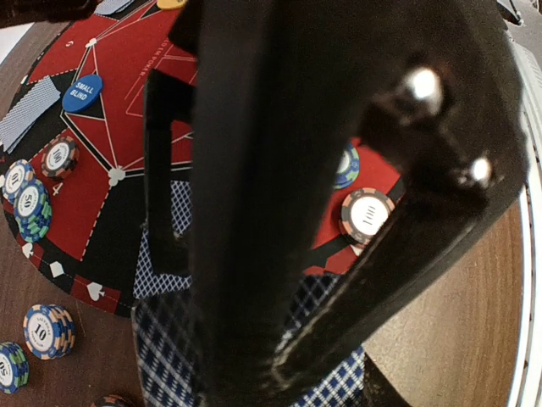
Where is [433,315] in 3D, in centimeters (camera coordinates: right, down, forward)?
(10.9, 7.3, 17.2)

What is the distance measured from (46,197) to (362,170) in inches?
9.87

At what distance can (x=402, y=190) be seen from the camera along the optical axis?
0.649 feet

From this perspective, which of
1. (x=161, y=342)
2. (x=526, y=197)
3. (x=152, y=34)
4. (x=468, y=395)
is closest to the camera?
(x=161, y=342)

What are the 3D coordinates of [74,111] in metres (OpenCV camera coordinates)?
(-0.195, -0.096, 0.212)

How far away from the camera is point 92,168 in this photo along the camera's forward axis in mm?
197

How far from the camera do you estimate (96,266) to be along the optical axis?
173mm

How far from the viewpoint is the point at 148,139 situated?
0.094m

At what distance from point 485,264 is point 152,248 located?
0.758 ft

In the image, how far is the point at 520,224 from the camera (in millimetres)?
196

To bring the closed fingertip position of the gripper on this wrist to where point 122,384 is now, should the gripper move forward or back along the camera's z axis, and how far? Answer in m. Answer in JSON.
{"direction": "forward", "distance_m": 0.057}

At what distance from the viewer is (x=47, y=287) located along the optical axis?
0.167m

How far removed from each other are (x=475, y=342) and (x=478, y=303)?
31 mm

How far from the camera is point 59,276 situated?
16.9 cm

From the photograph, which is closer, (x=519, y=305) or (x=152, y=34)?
(x=519, y=305)

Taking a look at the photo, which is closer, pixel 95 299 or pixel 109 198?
pixel 95 299

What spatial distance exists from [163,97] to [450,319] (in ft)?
0.719

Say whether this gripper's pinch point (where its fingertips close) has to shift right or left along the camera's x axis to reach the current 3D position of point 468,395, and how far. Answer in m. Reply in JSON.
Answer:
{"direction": "right", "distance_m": 0.142}

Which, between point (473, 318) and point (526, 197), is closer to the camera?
point (473, 318)

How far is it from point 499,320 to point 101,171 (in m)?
0.340

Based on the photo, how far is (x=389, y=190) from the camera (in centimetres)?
19.8

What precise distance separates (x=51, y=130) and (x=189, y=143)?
0.156 meters

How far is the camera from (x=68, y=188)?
0.191 meters

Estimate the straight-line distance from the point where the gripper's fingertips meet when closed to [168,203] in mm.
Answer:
72

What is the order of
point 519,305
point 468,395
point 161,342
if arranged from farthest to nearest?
point 519,305
point 468,395
point 161,342

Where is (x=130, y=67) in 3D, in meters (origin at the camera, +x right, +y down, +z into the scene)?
(-0.147, -0.143, 0.233)

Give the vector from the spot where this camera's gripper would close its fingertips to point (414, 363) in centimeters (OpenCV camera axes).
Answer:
(9.2, 5.1, 6.8)
